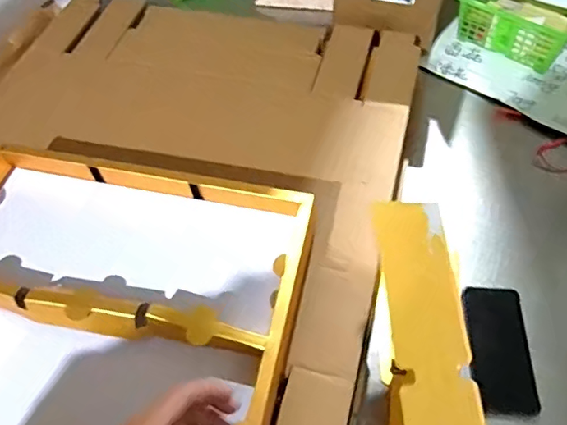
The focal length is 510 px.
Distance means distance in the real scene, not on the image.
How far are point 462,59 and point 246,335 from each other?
2.279 ft

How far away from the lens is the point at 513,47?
903 mm

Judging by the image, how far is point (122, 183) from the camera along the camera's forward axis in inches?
27.36

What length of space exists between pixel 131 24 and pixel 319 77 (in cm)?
38.4

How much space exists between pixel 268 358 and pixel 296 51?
559 mm

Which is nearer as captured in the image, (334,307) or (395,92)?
(334,307)

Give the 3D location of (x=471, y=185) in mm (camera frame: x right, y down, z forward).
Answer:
(296, -43, 800)

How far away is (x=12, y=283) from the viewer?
0.60 m

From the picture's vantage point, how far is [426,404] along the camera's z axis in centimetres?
52.3

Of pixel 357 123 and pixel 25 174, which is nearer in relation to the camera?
pixel 25 174

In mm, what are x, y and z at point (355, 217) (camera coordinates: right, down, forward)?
(98, 5, 696)

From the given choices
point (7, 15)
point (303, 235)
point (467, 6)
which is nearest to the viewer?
point (303, 235)

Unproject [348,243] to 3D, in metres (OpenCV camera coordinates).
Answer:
(0.087, 0.040, 0.680)

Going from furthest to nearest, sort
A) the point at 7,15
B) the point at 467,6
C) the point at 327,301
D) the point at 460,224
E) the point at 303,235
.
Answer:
the point at 7,15, the point at 467,6, the point at 460,224, the point at 327,301, the point at 303,235

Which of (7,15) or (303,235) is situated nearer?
(303,235)

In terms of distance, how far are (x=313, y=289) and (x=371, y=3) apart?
538mm

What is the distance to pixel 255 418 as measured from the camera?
0.50m

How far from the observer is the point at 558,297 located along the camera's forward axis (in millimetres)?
700

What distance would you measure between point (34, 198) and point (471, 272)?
614 mm

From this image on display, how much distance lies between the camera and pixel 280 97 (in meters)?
0.83

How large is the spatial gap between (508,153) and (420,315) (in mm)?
406

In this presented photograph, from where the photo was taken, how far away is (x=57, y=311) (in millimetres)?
574

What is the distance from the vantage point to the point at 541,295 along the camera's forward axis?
0.70m
